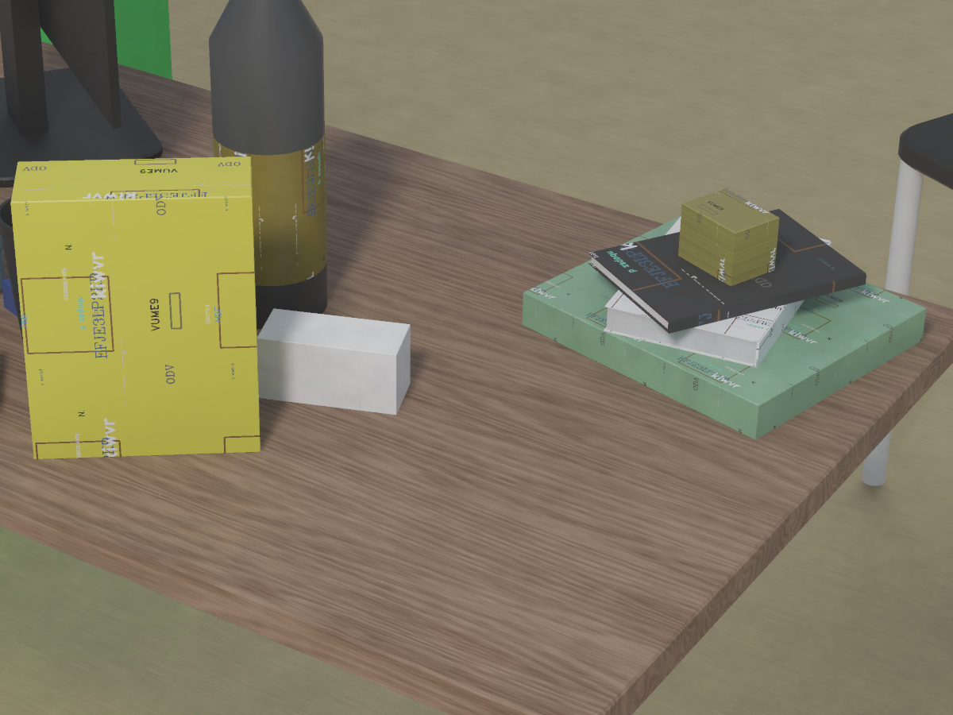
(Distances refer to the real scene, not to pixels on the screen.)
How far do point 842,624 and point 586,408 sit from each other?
922 millimetres

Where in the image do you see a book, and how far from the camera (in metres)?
(709,298), 1.830 metres

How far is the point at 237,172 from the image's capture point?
1671 mm

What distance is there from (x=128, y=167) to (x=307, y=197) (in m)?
0.21

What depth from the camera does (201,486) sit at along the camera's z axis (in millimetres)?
1706

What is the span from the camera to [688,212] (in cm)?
186.0

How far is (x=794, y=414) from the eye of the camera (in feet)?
5.91

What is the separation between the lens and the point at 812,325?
6.111 feet

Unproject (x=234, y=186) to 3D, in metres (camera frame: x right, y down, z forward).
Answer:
(-0.169, -0.119, 1.652)

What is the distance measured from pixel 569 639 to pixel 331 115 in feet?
7.53

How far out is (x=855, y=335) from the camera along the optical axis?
1850 mm

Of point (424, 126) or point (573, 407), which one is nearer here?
point (573, 407)

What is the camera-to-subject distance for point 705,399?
5.890 feet

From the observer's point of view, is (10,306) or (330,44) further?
(330,44)

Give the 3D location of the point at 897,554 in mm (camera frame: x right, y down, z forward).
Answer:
(489, 228, 2751)

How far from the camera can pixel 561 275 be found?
1926 mm

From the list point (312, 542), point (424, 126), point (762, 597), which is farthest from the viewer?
point (424, 126)

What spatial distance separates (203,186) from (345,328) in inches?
7.86
